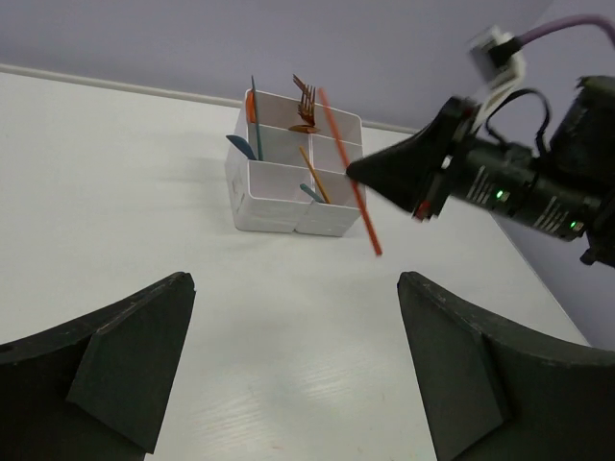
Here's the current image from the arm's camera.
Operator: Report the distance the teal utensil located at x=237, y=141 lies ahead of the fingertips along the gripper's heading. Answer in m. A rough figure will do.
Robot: 0.34m.
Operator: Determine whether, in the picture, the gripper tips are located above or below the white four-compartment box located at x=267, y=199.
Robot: Below.
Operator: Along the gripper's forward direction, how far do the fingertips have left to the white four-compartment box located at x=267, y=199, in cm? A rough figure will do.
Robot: 27cm.
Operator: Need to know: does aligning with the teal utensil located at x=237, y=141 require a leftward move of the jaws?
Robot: Yes.
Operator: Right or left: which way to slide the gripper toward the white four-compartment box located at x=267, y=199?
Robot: Left.
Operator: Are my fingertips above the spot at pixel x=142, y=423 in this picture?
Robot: Yes.
